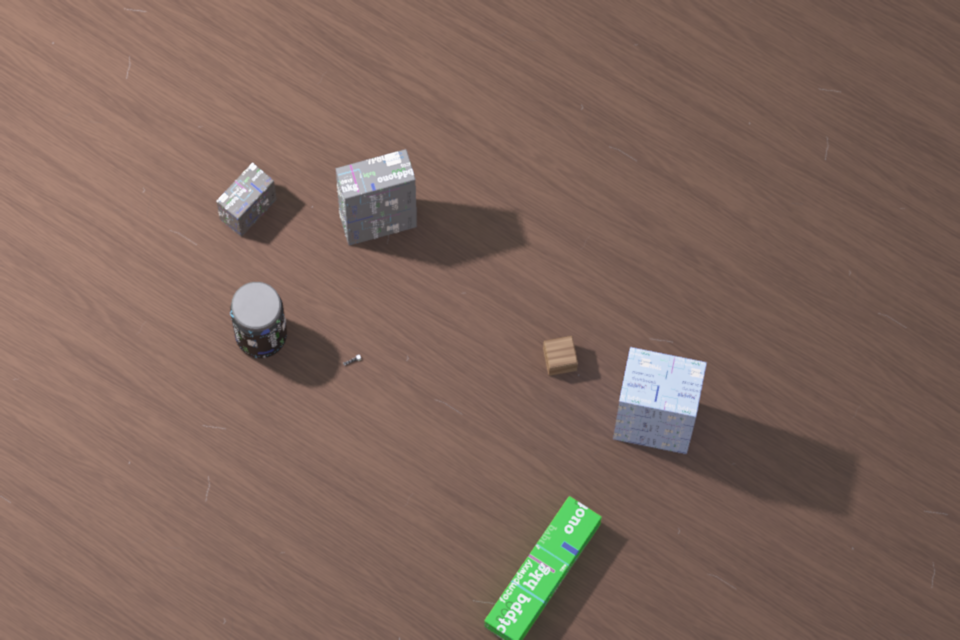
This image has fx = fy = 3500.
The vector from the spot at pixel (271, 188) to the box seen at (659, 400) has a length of 2 feet.
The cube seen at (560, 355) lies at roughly 14 feet from the camera.
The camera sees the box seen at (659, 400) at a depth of 13 feet.
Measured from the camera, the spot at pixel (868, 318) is 14 feet away.
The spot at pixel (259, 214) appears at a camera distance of 14 feet.
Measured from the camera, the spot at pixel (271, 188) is 14 feet away.
